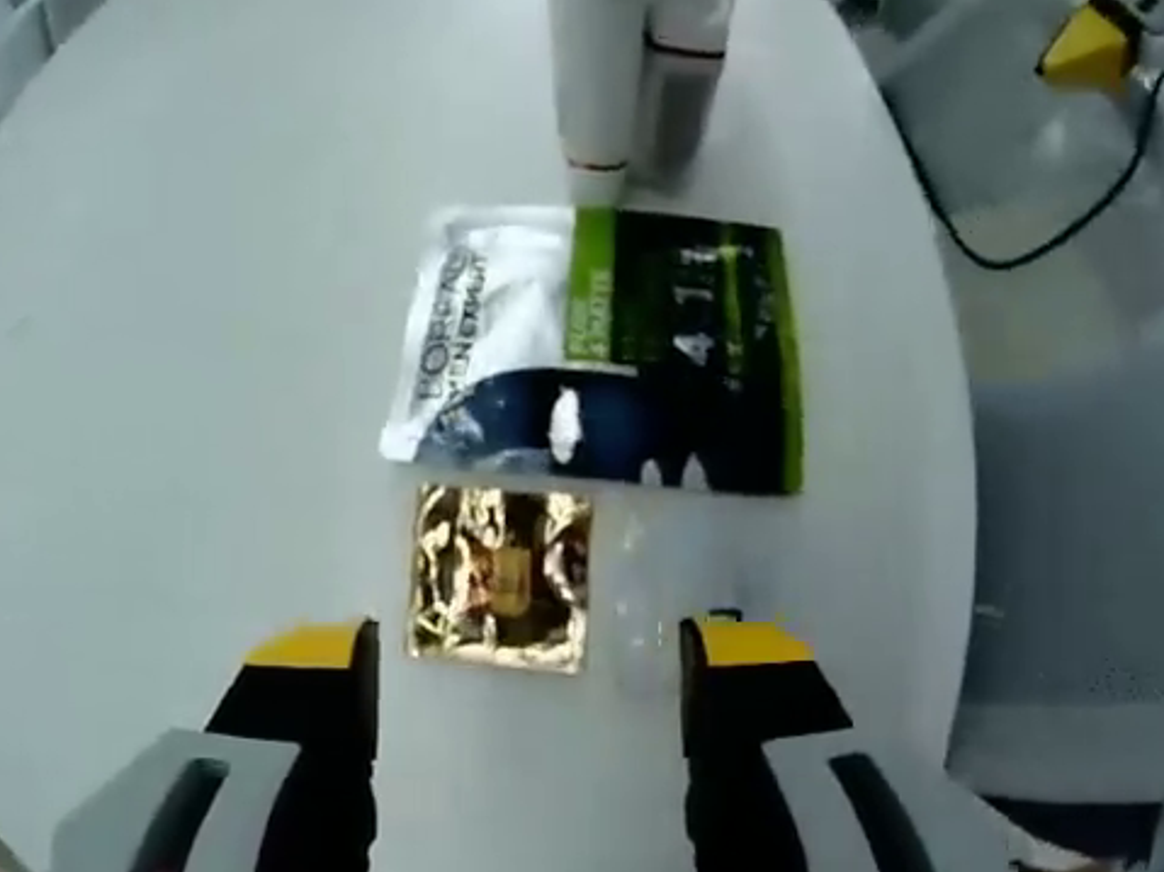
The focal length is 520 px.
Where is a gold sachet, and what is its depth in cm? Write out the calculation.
Pixel: (499, 564)
Endpoints: (412, 572), (587, 584)
Size in the image = √((587 − 412)² + (584 − 572)²) = 175 px
True size ≈ 6.3 cm
Depth = focal length × true size ÷ size in the image = 520 × 6.3 ÷ 175 = 18.7 cm
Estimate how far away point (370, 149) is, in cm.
24.2
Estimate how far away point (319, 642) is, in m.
0.09
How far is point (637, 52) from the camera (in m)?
0.14
